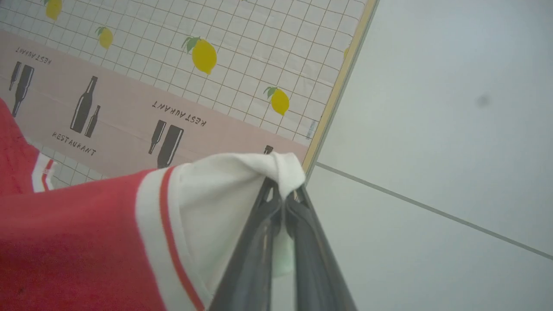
Along the viewing direction, how far away is the point at [478, 280]?
A: 49.7 centimeters B: 71.1 centimeters C: 101.6 centimeters
B
how far is it the point at [121, 141] to the pale wall at [432, 107]
A: 965.2 centimeters B: 102.7 centimeters C: 216.7 centimeters D: 457.4 centimeters
B
What's the front-to-back distance from the point at [121, 141] to the pale wall at [432, 107], relative to the camera?
A: 14.7 centimeters B: 9.9 centimeters
B
Work out how far the point at [494, 162] is from the point at [141, 81].
A: 74.7 centimeters B: 120.3 centimeters
B
